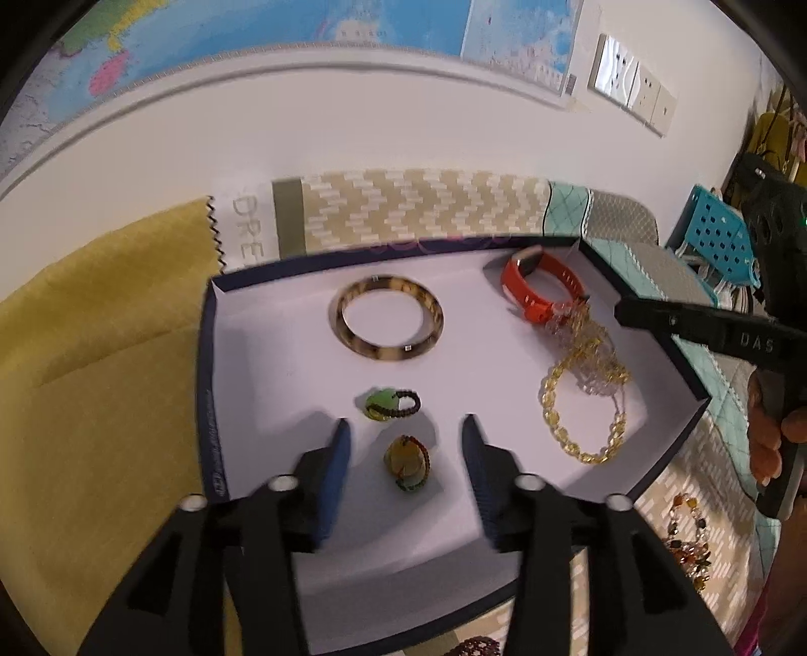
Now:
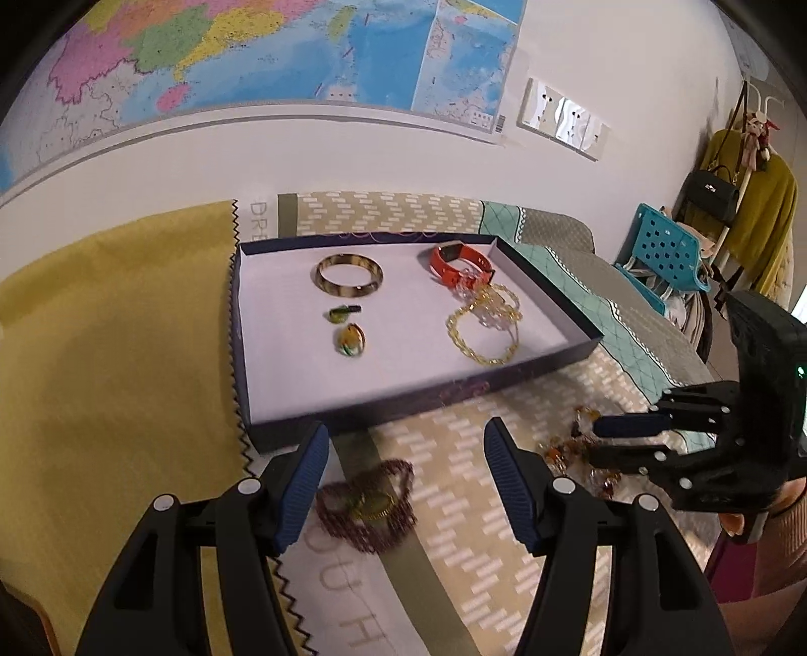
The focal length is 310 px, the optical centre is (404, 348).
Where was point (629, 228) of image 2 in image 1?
[683, 210]
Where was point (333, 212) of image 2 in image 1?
[356, 202]
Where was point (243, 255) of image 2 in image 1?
[221, 295]
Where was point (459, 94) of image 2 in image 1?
[523, 41]
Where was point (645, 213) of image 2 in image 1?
[700, 196]
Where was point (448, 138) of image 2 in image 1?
[509, 97]
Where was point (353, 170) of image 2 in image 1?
[382, 139]
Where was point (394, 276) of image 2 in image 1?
[455, 307]
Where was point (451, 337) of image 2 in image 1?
[548, 423]
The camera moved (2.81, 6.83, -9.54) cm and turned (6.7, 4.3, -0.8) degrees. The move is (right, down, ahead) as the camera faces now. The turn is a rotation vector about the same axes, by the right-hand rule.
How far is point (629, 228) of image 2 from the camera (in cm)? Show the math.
In image 1: (683, 210)
Lens distortion: too large to triangulate
Estimated depth ≈ 68.6 cm
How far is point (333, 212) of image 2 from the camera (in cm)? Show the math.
In image 1: (356, 202)
Lens distortion: too large to triangulate
Estimated depth ≈ 33.1 cm
